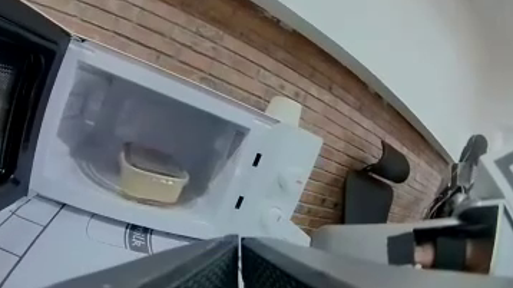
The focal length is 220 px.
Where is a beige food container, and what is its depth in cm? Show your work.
Position in the image: (155, 178)
Edges: (119, 166), (184, 186)
Apparent span = √((184 - 119)² + (186 - 166)²) = 68 px
Physical span ≈ 10.7 cm
Depth = focal length × physical span / apparent span = 220 × 10.7 / 68 = 34.6 cm
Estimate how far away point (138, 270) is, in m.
0.066
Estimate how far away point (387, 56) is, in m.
0.862
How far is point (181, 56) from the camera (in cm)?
71.6
